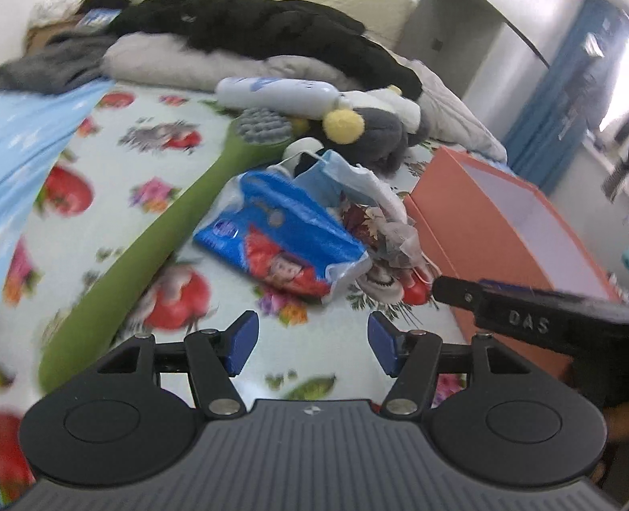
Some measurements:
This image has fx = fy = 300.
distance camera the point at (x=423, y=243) roughly 381 millimeters
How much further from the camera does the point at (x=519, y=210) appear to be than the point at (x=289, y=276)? roughly 242 millimeters
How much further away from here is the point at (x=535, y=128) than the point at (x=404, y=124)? roughly 1353 millimeters
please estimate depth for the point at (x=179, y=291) roughly 234 millimeters
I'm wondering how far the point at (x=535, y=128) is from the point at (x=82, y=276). roughly 2854 millimeters
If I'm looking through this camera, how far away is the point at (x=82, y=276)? roughly 200 millimeters
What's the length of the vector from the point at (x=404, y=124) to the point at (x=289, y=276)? roughly 396 millimeters
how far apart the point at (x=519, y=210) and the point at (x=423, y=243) roughly 304 millimeters
